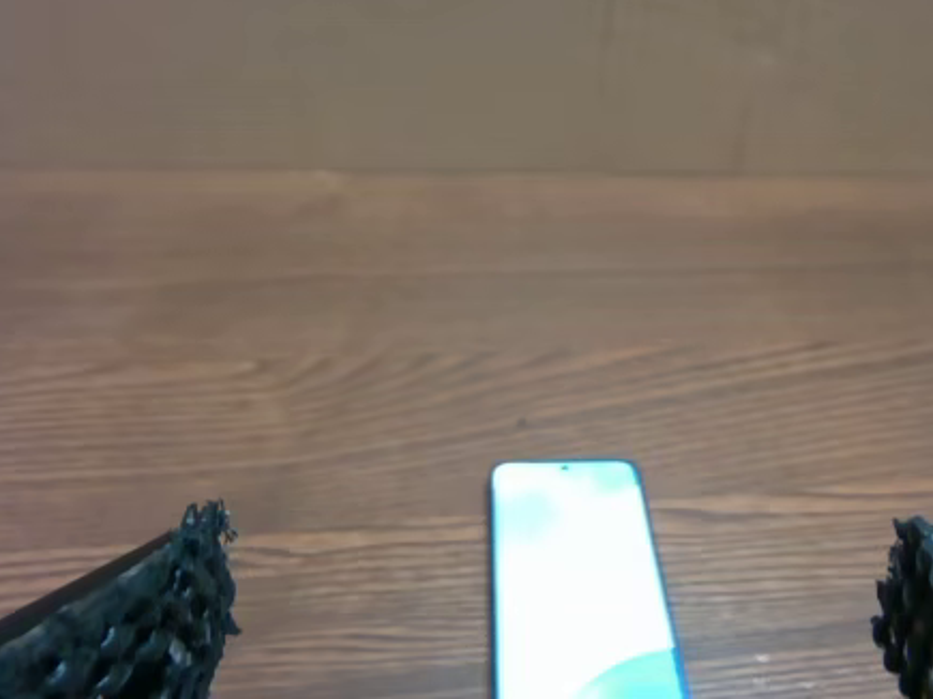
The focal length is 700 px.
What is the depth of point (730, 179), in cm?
66.9
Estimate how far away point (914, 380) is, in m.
0.450
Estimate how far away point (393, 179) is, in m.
0.605
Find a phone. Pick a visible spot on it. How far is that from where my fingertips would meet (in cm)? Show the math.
Where the fingertips would meet: at (559, 561), depth ≈ 9.5 cm
Phone: at (586, 642), depth ≈ 28.7 cm
Forward = object depth − fingertip depth = 28.7 − 9.5 = 19.2 cm
Right of the fingertips ≈ 0.9 cm
Down from the fingertips ≈ 10.1 cm
Total distance = √(forward² + right² + down²) = √(19.2² + 0.9² + 10.1²) = 21.7 cm
